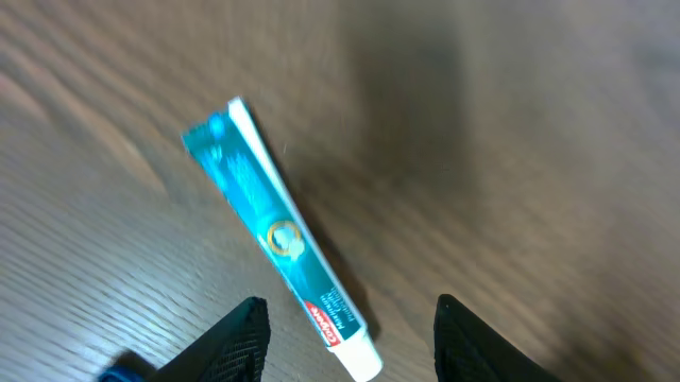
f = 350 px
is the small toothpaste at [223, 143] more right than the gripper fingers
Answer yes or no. no
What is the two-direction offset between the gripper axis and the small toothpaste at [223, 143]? Go 2.2 inches left and 0.8 inches up.
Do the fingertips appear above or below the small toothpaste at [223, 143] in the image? The fingertips appear below the small toothpaste at [223, 143] in the image.
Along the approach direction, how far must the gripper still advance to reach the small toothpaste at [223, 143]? Something like 3.4 inches.
